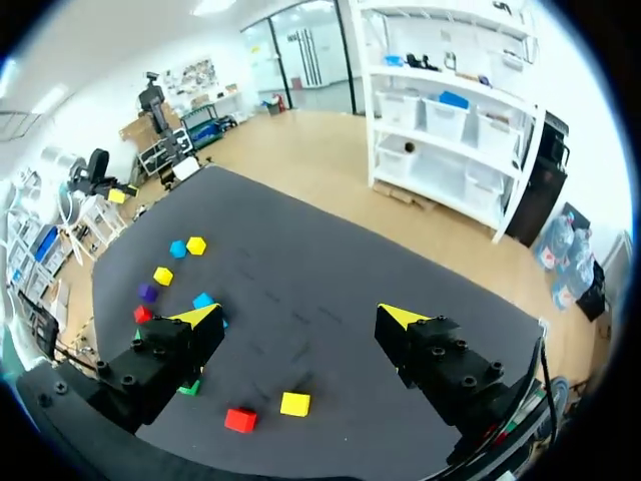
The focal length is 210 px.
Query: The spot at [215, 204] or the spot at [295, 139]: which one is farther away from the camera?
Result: spot at [295, 139]
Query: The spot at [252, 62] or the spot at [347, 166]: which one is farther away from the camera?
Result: spot at [252, 62]
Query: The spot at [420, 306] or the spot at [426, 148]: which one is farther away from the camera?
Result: spot at [426, 148]
